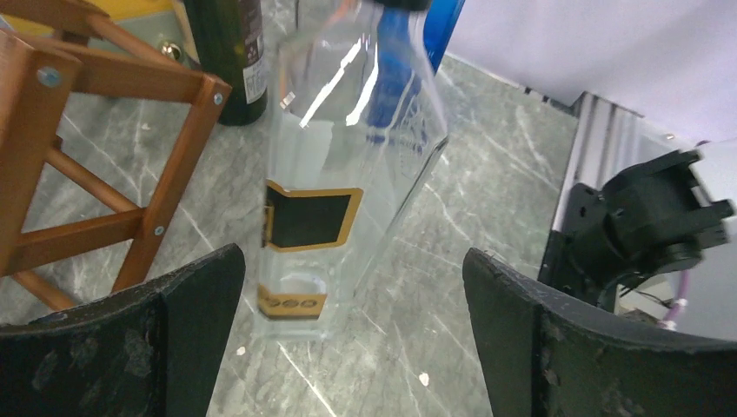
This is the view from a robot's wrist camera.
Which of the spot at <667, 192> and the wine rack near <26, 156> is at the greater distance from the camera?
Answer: spot at <667, 192>
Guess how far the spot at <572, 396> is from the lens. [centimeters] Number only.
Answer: 7.0
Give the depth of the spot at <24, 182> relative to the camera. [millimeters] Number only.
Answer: 164
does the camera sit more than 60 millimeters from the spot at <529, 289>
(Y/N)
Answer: Y
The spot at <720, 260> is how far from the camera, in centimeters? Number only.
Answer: 44.6
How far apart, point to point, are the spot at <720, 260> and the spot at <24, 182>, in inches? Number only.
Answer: 25.4
